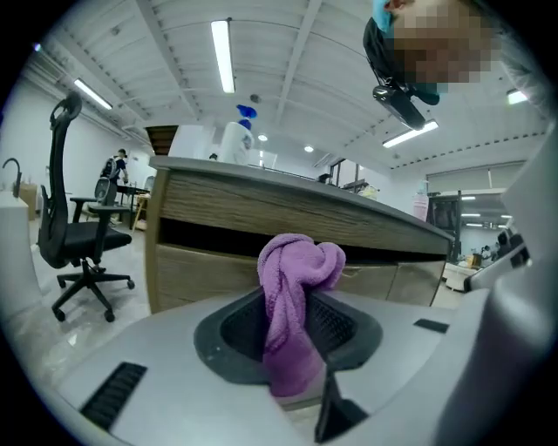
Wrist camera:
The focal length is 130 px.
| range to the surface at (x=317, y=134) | 2.9 m |
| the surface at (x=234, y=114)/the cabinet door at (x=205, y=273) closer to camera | the cabinet door at (x=205, y=273) |
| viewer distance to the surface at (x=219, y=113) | 2.4 m |
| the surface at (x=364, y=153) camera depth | 3.1 m |
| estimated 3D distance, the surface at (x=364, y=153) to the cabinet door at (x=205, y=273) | 4.3 m |
